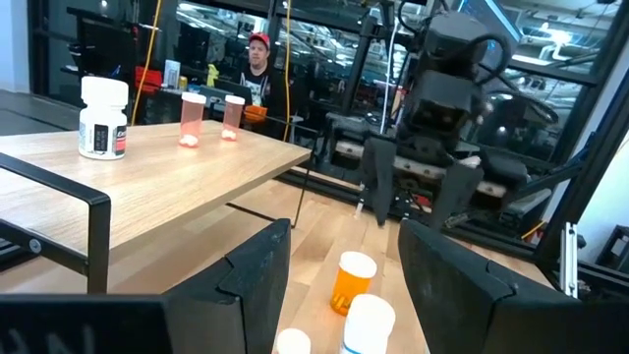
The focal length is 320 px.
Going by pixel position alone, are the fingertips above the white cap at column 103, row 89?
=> No.
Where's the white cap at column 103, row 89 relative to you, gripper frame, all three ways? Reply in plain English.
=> Relative to the jaws and in their own frame, the white cap at column 103, row 89 is 18.9 centimeters left, 3.6 centimeters up and 17.6 centimeters forward.
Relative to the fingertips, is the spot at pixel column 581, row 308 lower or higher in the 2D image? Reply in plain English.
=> In the 2D image, the spot at pixel column 581, row 308 appears lower than the fingertips.
